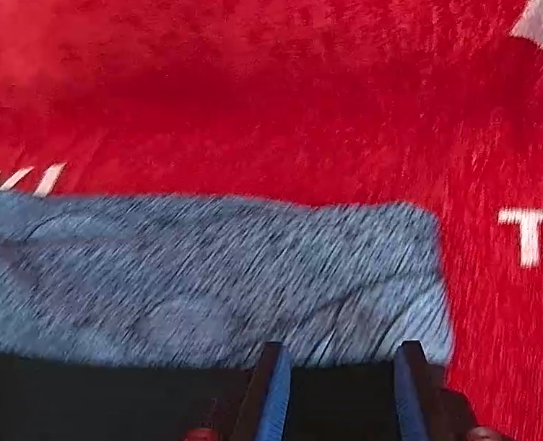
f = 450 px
(1) Pixel x=229, y=252 and pixel x=141, y=44: how much farther off is the second one, in centimetres?
Solution: 2.5 centimeters.
(2) depth of pixel x=485, y=67
Report lengths in centimetres.
Solution: 15.4 centimeters.
(3) distance from camera to pixel x=185, y=309, in centimetres?
Solution: 14.8 centimeters.
(4) Nearer to camera: pixel x=487, y=140, or pixel x=337, y=226?
Solution: Pixel x=337, y=226.
(5) Give me the direct distance from pixel x=141, y=44 to pixel x=487, y=140. Report lengths in centimetres.
Solution: 16.2 centimeters.
(6) Give me the range from the camera to pixel x=353, y=374. Report lengths in centimetres.
Solution: 12.8 centimeters.
(7) How far is pixel x=485, y=67 to pixel x=353, y=374, in centimetres?
Solution: 12.6 centimeters.
